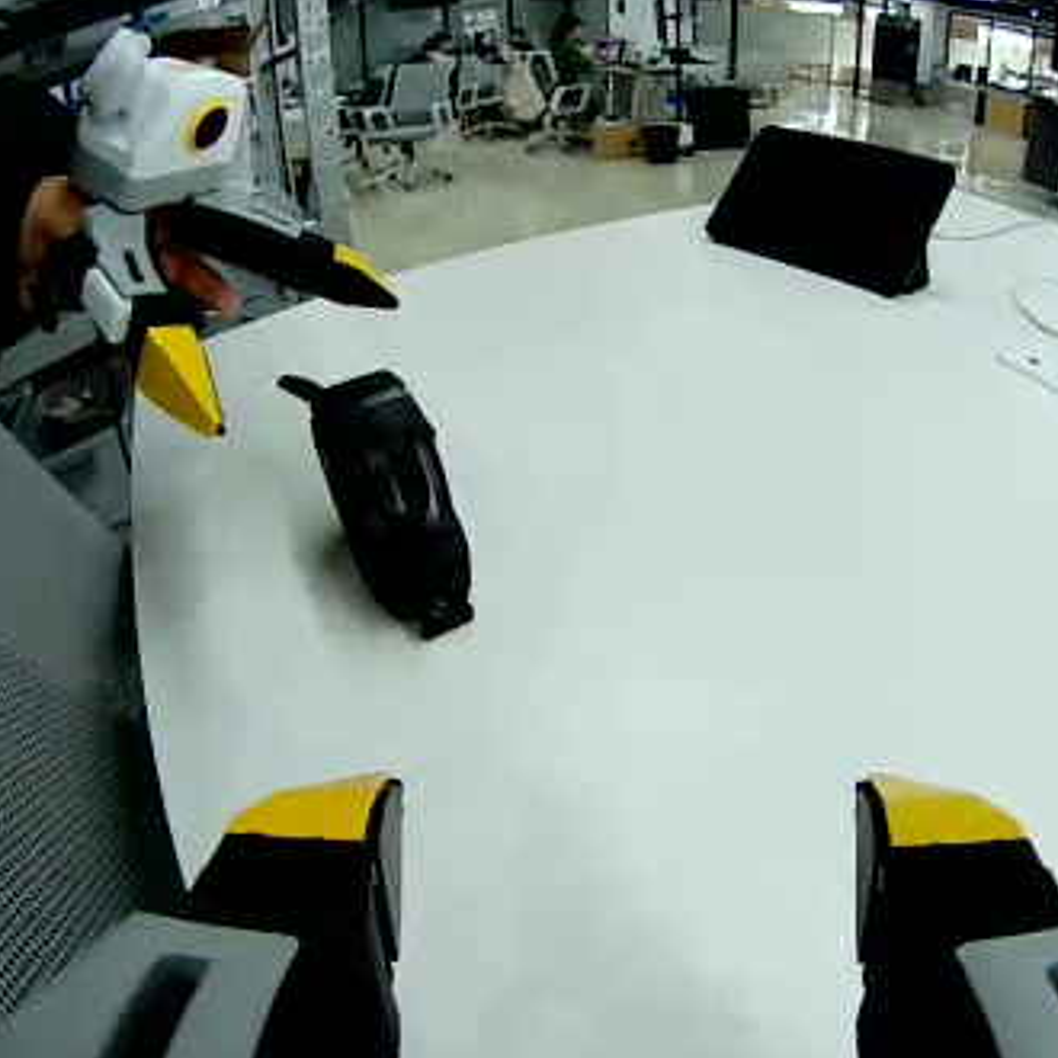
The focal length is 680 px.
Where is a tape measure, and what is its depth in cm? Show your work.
Pixel: (389, 498)
Edge pixels: (346, 382), (451, 631)
Apparent size = √((451 − 346)² + (631 − 382)²) = 270 px
Physical size ≈ 10.9 cm
Depth = focal length × physical size ÷ apparent size = 680 × 10.9 ÷ 270 = 27.5 cm
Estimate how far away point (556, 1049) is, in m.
0.137
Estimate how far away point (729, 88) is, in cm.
459.4
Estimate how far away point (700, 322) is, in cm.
50.7
